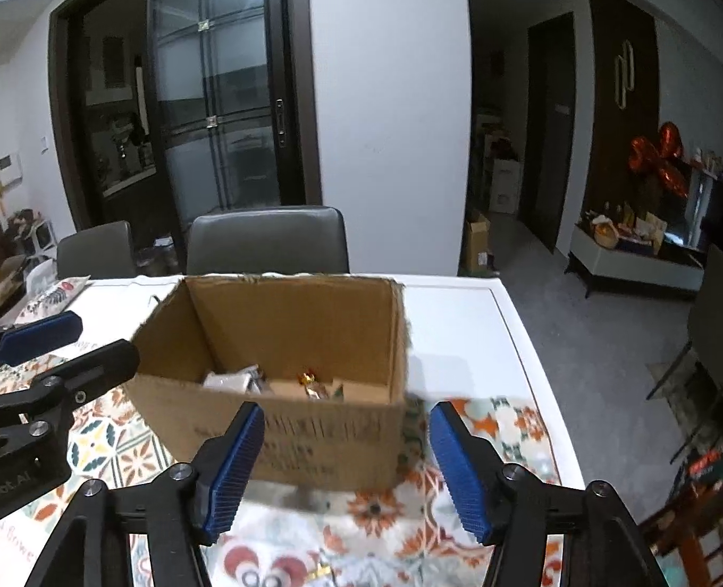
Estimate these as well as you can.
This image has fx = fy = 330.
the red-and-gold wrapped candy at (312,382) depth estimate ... 37.2 centimeters
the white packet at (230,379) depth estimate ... 34.9 centimeters
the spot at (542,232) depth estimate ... 266.5 centimeters
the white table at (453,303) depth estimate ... 54.4 centimeters
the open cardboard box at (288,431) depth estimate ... 20.8 centimeters
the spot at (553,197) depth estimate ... 240.5 centimeters
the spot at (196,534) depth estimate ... 5.5 centimeters
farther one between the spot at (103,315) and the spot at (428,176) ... The spot at (428,176)
